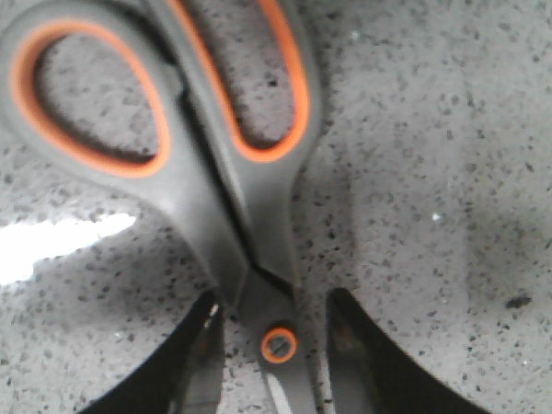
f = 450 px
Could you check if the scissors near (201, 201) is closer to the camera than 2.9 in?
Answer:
no
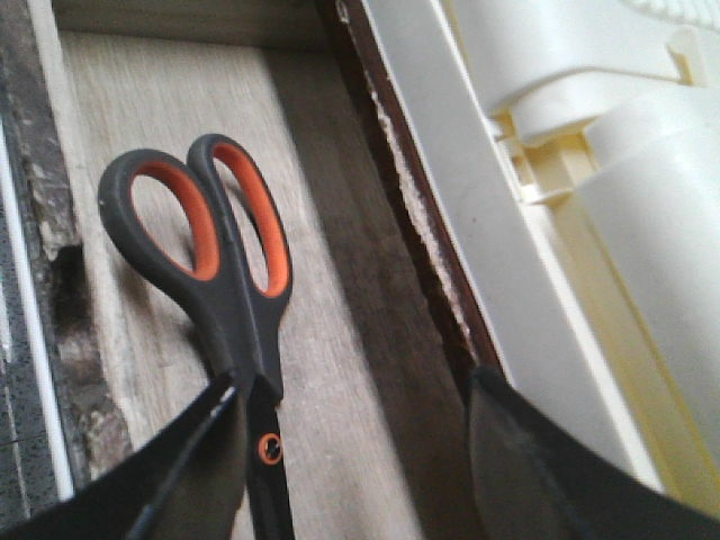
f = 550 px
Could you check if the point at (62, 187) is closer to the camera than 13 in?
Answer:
yes
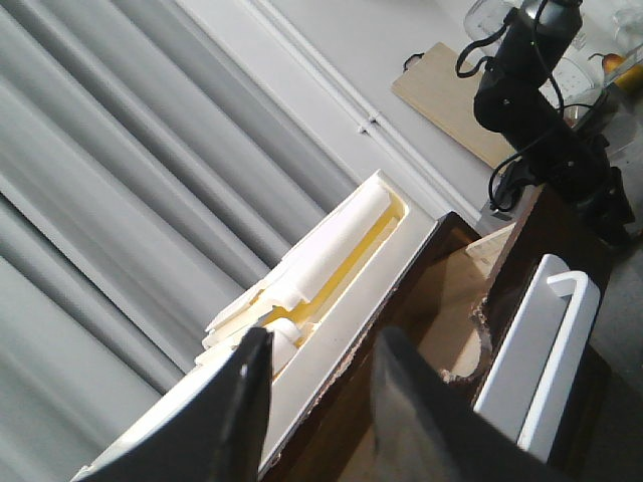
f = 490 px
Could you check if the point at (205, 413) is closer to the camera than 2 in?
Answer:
no
